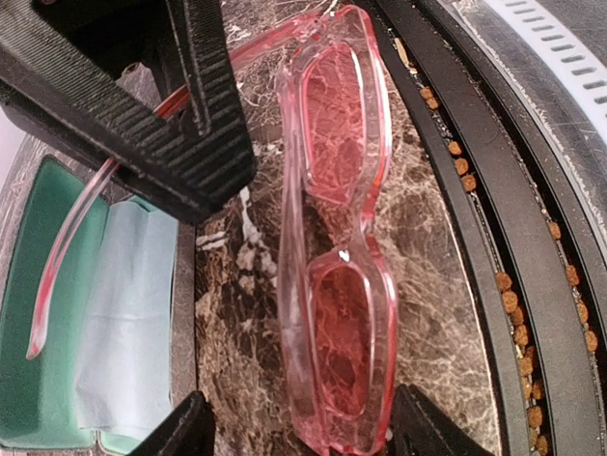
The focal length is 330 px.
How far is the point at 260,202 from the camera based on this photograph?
173 mm

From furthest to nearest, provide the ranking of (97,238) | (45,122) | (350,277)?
(97,238) > (350,277) > (45,122)

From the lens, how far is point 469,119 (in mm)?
145

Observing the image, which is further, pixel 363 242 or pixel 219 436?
pixel 363 242

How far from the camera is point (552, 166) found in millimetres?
117

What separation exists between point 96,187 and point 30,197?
11.9 cm

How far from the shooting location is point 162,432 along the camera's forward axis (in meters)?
0.06

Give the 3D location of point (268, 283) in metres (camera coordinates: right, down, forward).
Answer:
(-0.016, 0.026, 0.152)

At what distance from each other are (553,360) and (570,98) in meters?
0.13

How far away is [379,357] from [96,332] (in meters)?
0.14

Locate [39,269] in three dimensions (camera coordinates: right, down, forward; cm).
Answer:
(-14.5, 2.2, 14.1)

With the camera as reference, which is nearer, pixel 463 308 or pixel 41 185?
pixel 463 308

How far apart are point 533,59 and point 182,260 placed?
22.2 centimetres

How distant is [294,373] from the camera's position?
0.422 ft

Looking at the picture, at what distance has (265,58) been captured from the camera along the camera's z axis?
0.764 feet

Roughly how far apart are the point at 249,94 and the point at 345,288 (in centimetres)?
15.6

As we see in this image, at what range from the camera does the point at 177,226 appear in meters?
0.18

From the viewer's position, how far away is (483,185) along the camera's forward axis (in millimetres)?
129

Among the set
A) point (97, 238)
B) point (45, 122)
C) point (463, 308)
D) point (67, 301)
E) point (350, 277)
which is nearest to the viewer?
point (45, 122)

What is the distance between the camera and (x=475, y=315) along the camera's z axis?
111 millimetres

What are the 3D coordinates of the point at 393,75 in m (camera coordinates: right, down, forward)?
(0.052, -0.088, 0.174)

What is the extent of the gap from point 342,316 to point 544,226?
0.307ft

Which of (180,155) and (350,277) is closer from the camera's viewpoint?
(180,155)
